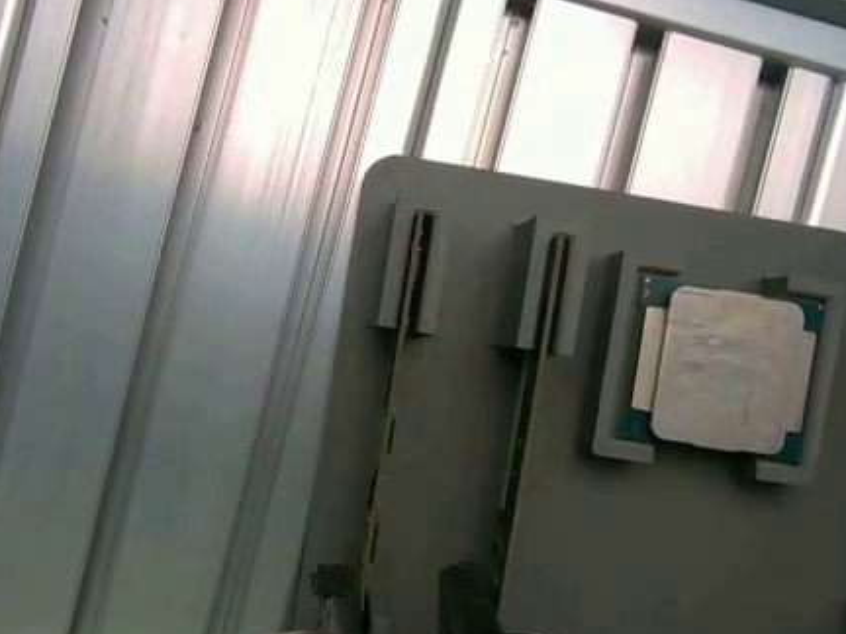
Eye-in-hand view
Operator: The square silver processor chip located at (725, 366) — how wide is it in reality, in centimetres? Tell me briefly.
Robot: Approximately 4.3 cm.
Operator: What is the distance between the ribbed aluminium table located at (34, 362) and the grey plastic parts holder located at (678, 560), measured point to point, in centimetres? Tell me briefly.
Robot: approx 19.7 cm
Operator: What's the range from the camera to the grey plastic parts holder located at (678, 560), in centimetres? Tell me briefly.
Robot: Somewhere near 22.4 cm.
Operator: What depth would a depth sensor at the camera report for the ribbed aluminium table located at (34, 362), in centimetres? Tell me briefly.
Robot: 22.4 cm.
